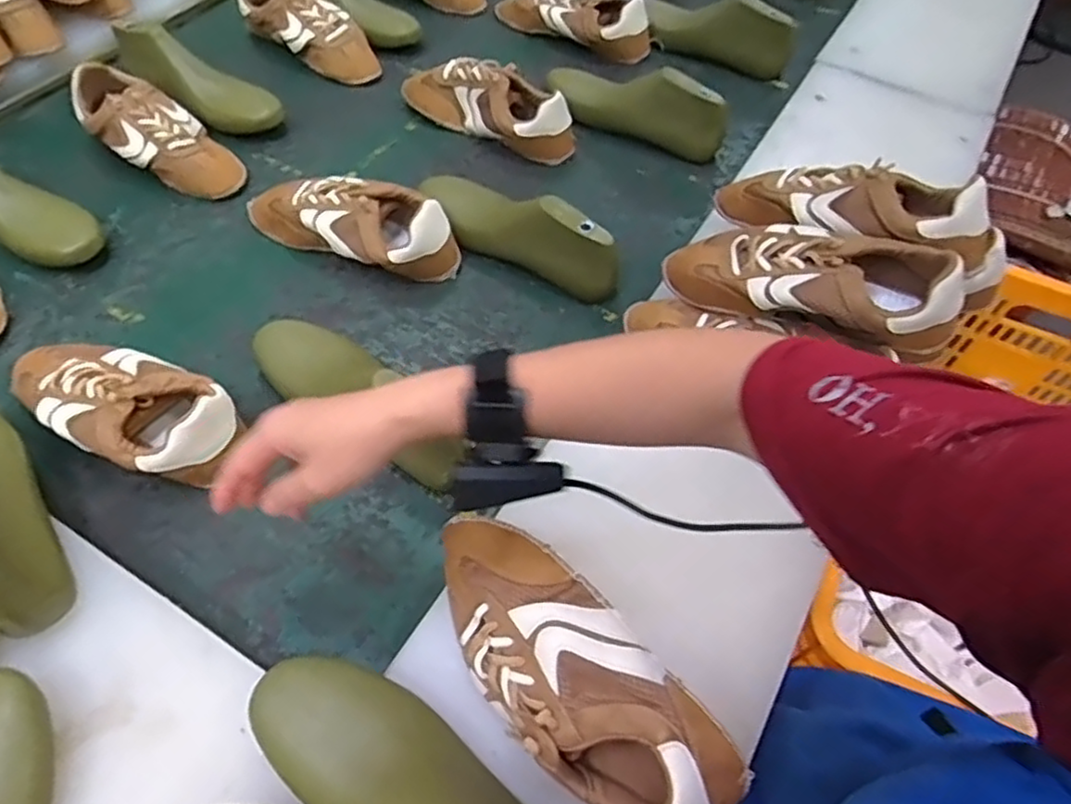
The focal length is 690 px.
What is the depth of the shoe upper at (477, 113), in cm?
89.5
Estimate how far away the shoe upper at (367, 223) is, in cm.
76.4
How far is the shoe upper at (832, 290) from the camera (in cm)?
60.4
